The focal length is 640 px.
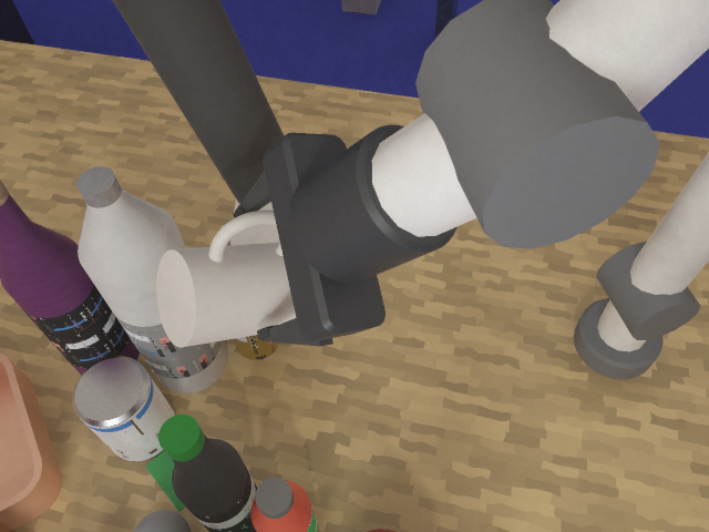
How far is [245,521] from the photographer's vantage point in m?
0.598

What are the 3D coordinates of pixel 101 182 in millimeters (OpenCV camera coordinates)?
(-199, -66, 508)

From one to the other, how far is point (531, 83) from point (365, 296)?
0.171 m

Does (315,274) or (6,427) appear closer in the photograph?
(315,274)

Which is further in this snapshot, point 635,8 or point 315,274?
point 315,274

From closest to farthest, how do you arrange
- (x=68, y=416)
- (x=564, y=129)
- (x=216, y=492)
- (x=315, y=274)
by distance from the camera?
(x=564, y=129) < (x=315, y=274) < (x=216, y=492) < (x=68, y=416)

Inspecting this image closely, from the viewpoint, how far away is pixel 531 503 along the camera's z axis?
2.153 feet

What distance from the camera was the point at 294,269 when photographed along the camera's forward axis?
0.365 meters

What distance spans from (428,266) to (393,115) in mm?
285

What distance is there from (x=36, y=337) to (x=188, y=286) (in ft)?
1.530

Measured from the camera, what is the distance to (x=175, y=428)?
1.553 feet

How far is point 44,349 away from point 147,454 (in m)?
0.207

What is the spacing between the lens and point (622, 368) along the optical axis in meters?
0.705

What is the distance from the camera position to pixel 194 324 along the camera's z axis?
0.421m

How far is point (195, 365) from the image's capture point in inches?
27.36

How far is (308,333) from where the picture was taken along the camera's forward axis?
0.361 m

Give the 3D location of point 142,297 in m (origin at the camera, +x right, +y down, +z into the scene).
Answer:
(-0.188, 0.028, 0.572)
